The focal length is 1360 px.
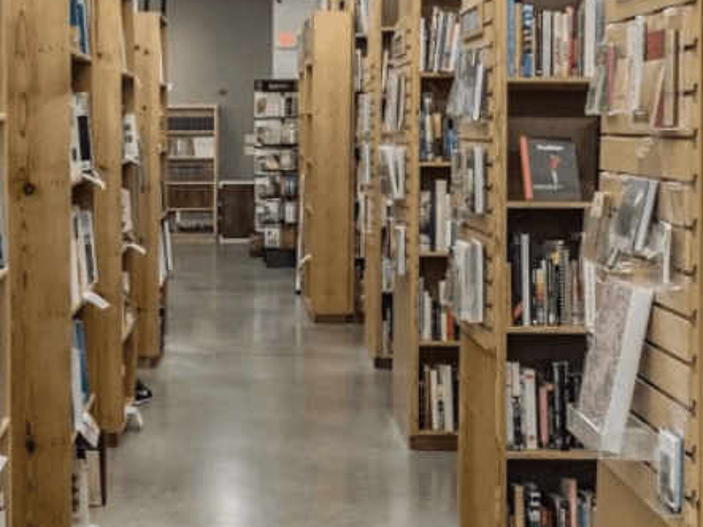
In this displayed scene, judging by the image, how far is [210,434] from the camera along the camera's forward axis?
7.51 meters

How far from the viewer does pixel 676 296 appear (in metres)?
2.65

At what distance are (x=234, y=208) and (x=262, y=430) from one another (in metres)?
13.9

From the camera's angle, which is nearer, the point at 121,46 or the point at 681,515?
the point at 681,515

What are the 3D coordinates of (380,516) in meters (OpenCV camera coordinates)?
(0.12, 1.10, 5.98)

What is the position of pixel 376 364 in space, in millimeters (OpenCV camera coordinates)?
(171, 706, 9580)

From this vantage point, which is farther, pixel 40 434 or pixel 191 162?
pixel 191 162

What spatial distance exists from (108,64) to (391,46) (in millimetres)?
3230

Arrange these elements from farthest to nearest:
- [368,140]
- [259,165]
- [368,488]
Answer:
[259,165]
[368,140]
[368,488]

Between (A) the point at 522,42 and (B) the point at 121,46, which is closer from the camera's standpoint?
(A) the point at 522,42

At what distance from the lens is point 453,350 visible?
24.1 ft

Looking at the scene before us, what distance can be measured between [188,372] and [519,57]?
5022mm

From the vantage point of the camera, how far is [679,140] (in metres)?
2.66

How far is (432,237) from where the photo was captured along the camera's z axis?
23.5ft

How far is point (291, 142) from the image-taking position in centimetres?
1687

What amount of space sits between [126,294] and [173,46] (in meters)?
15.0

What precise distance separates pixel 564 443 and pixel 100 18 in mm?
2797

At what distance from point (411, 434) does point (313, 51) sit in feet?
16.6

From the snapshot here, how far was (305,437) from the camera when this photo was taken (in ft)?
24.6

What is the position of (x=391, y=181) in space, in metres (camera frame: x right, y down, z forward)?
(0.22, -0.46, 7.59)

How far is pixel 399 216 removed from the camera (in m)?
7.64

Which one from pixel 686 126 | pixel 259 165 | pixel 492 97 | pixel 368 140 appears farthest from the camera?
pixel 259 165

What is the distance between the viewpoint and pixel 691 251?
2.58 meters
